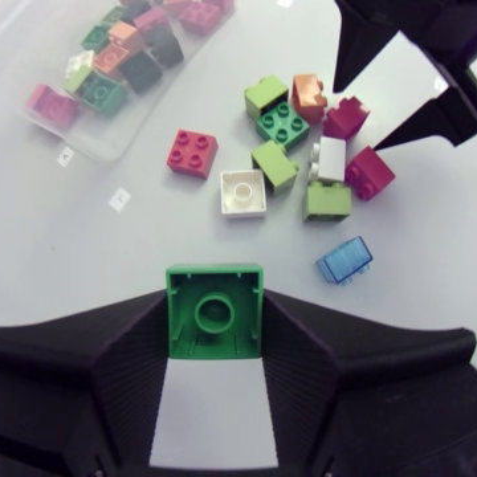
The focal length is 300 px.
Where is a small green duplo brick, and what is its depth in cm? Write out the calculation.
Location: (281, 125)
Edges: (267, 113), (297, 143)
Apparent size = √((297 − 267)² + (143 − 113)²) = 42 px
Real size ≈ 3.3 cm
Depth = focal length × real size ÷ apparent size = 300 × 3.3 ÷ 42 = 23.6 cm
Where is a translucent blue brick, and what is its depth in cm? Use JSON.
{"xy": [346, 263], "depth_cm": 18.5}
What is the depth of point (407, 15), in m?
0.086
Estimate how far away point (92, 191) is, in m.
0.260
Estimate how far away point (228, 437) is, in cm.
19.9
